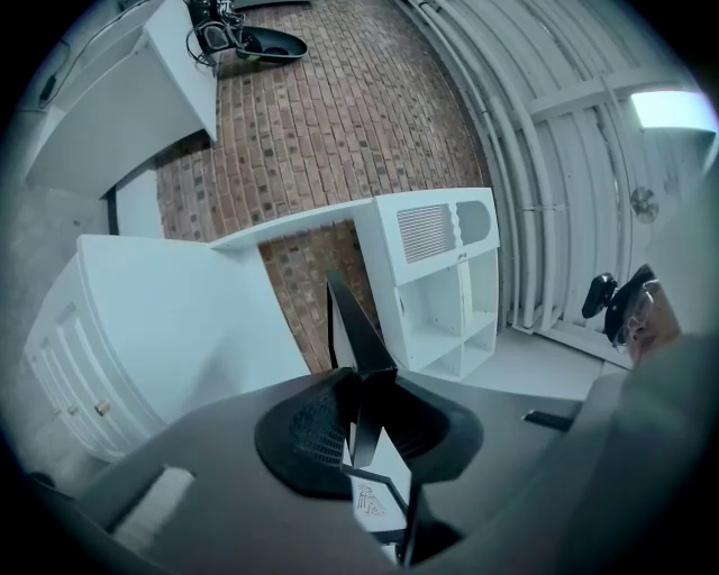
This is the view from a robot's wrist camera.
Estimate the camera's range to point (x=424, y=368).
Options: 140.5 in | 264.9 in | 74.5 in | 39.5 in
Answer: 39.5 in
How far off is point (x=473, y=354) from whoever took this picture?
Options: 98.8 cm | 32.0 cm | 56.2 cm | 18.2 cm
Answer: 98.8 cm
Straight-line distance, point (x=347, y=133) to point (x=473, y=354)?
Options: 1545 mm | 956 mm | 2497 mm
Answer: 1545 mm
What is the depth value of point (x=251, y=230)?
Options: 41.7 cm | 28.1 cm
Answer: 41.7 cm
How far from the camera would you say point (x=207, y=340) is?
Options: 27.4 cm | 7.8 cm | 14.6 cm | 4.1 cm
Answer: 27.4 cm
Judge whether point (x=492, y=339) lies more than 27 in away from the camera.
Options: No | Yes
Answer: Yes
